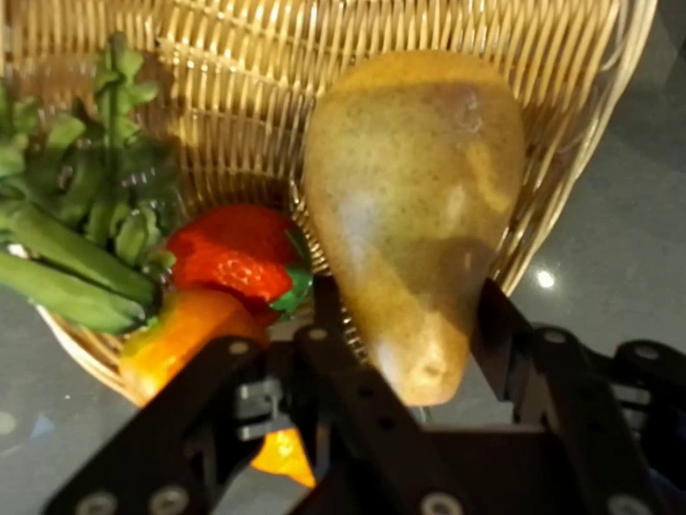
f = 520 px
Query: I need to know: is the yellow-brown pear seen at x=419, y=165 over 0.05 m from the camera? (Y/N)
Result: Y
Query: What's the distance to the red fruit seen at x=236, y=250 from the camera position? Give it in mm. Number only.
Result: 161
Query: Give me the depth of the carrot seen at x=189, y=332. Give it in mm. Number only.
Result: 136
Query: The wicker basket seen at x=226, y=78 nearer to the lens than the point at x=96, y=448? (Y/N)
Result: Y
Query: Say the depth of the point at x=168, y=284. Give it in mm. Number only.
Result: 158
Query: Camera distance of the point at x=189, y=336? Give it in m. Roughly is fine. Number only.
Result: 0.14
